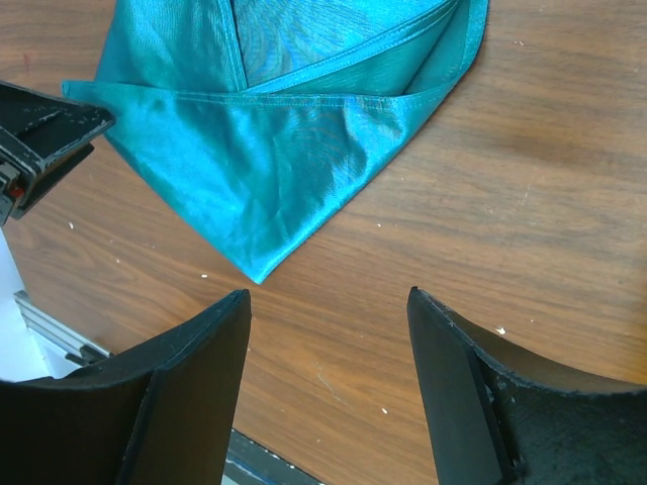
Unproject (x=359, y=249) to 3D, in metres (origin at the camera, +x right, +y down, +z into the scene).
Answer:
(0.020, 0.000, 0.287)

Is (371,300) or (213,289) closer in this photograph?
(371,300)

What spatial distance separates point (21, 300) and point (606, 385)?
2.898 feet

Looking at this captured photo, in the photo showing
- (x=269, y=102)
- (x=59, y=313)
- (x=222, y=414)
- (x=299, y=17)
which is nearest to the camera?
(x=222, y=414)

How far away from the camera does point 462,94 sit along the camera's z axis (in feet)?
0.690

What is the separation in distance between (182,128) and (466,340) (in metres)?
0.286

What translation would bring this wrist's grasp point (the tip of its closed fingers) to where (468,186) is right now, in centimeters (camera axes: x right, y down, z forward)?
(8.0, -5.4, 7.9)

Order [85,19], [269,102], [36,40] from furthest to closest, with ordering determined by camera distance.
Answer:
[36,40] > [85,19] > [269,102]

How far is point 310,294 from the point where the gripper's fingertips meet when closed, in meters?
0.184

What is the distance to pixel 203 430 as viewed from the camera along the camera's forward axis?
9.6 centimetres

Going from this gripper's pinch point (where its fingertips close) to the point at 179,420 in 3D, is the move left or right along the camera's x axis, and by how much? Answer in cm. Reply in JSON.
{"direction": "left", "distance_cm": 3.0}

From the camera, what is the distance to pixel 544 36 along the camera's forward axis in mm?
182

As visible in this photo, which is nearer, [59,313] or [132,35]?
[132,35]

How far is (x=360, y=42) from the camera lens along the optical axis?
0.224 m

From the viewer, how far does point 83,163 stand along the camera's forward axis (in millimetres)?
425

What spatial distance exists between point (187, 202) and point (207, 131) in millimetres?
59

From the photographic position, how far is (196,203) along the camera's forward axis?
0.322 m

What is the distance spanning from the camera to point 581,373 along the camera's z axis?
7.5 cm

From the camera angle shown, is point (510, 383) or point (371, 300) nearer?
point (510, 383)

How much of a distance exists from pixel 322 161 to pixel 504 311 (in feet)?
0.497

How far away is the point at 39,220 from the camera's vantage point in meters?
0.540

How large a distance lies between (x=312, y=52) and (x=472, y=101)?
101mm

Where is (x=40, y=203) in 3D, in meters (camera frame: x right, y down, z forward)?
(-0.382, -0.060, 0.517)

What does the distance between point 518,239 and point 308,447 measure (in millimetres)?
330

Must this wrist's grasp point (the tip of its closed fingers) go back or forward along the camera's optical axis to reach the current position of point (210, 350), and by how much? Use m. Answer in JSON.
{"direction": "back", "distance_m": 0.049}

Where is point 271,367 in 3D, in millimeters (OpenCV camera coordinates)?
(-61, 121, 404)

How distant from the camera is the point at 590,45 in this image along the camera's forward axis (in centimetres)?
17.6
